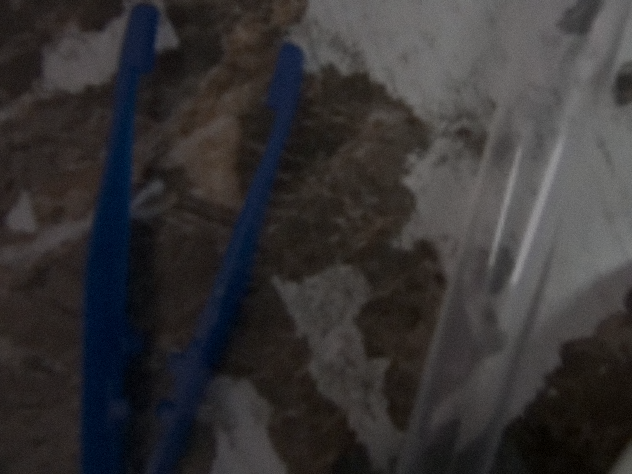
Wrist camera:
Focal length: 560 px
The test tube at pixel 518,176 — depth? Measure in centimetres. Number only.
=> 8.7
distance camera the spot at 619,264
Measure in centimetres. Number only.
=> 8.6
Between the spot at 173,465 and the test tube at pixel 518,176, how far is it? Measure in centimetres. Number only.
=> 7.6
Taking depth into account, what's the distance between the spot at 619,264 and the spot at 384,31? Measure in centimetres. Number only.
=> 5.3
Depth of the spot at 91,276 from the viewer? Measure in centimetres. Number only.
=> 9.7
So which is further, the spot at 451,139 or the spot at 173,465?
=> spot at 173,465
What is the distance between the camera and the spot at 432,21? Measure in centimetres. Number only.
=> 8.5
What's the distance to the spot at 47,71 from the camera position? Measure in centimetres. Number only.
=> 10.2
